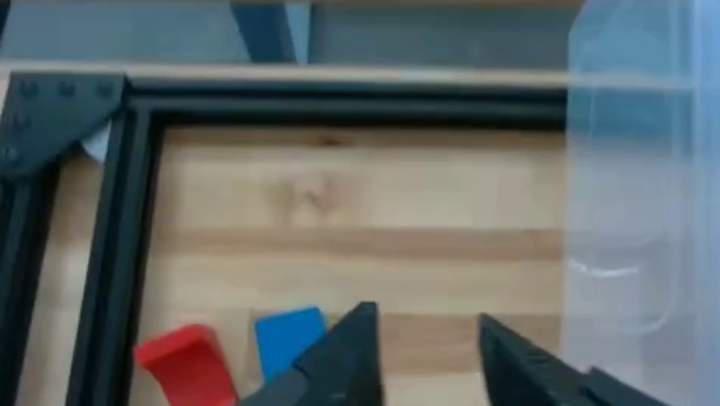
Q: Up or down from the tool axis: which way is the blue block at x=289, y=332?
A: Down
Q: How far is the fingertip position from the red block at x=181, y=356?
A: About 15.5 centimeters
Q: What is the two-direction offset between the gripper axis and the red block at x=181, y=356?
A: 10.1 centimeters left, 7.2 centimeters down
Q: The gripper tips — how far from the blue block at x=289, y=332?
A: About 13.4 centimeters
